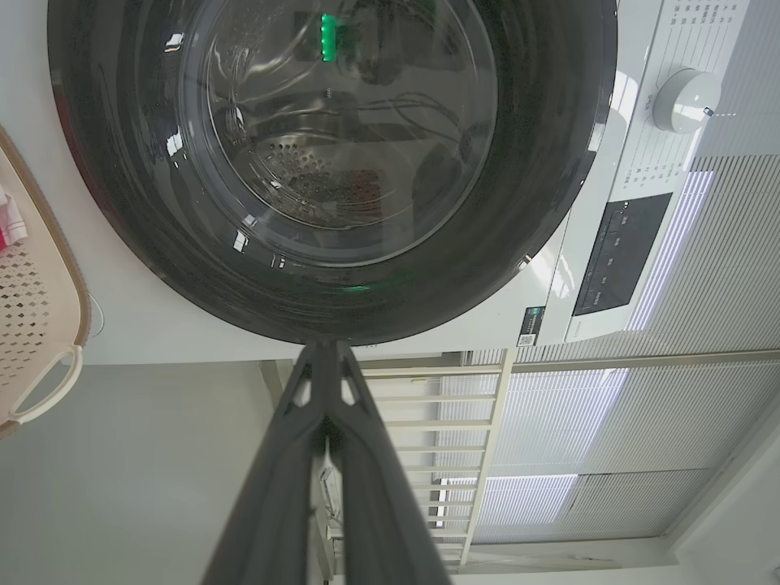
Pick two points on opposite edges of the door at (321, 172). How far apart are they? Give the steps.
Real size ≈ 47.7 cm
Edge pixels: (81, 172), (587, 172)
Apparent size = 587 - 81 = 506 px
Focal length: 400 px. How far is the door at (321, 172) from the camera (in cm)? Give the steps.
Distance = focal length × real size / apparent size = 400 × 47.7 / 506 = 37.7 cm
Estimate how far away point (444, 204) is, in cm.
41.8
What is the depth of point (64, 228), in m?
0.449
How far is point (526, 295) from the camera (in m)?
0.491
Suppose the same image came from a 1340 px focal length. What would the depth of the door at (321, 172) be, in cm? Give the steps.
Distance = focal length × real size / apparent size = 1340 × 47.7 / 506 = 126.3 cm
